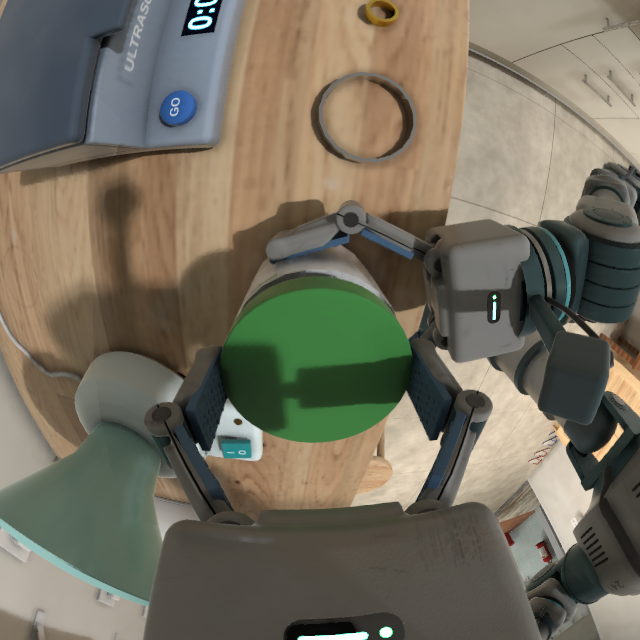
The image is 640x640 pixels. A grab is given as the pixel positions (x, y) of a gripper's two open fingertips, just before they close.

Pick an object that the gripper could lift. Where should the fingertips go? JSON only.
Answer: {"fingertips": [[317, 78], [412, 162]]}

